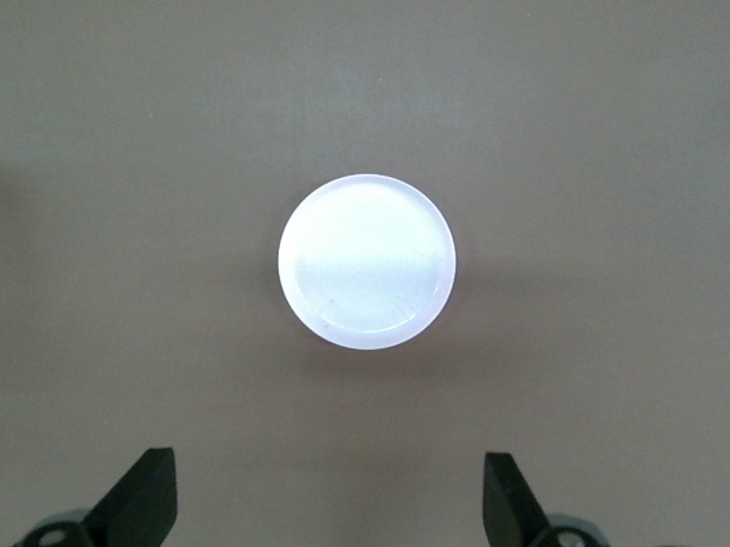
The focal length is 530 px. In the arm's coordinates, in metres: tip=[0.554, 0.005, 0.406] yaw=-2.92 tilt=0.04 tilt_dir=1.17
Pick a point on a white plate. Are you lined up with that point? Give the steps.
White plate: pixel (367, 256)
Spot straight below the gripper: (363, 274)
Offset right in the image ≈ 0.004 m
Offset up in the image ≈ 0.019 m
Image right, in the arm's axes = (cos(yaw), sin(yaw)) = (cos(-2.92), sin(-2.92)) = (-0.976, -0.220)
Image up, in the arm's axes = (-sin(yaw), cos(yaw)) = (0.220, -0.976)
Move = offset right · image right + offset up · image up = 0.004 · (-0.976, -0.220) + 0.019 · (0.220, -0.976) = (0.000, -0.019) m
Target = tip + move = (0.554, 0.005) + (0.000, -0.019) = (0.554, -0.014) m
Length of the move = √(0.000² + (-0.019)²) = 0.019 m
Lined up (within 0.02 m)? 0.019 < 0.02, so yes
